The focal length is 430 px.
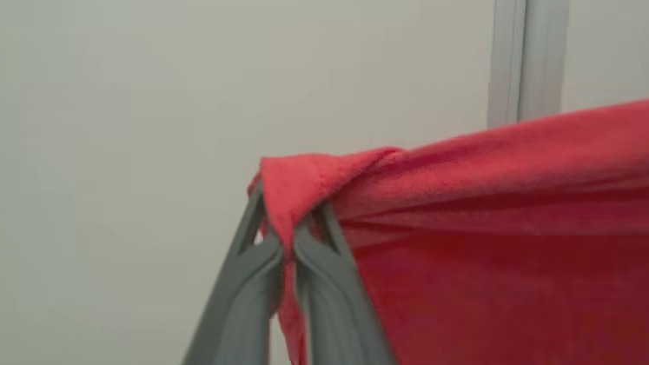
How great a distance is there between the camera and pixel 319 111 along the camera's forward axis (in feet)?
1.30

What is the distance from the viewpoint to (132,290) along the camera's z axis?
1.341 ft

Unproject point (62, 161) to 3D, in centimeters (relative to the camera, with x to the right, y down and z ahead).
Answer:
(-24.7, -2.0, 38.3)

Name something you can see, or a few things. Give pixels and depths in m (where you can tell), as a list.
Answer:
- pale wall [2, 121]: 0.372 m
- garment [568, 278]

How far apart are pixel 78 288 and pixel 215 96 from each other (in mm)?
231

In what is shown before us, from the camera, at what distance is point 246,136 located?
0.39 meters

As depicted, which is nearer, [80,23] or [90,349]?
[80,23]

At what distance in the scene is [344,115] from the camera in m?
0.40

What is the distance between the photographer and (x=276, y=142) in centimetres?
39.7

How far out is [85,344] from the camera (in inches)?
16.33

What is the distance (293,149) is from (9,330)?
1.109ft

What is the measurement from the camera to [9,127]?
0.37 m

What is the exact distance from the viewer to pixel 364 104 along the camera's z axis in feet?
1.31

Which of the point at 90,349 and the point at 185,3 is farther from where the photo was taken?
the point at 90,349

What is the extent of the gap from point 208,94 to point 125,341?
25.9 centimetres

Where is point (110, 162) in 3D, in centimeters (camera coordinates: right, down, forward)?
(-20.1, -1.8, 38.7)

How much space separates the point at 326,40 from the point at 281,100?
0.07 meters
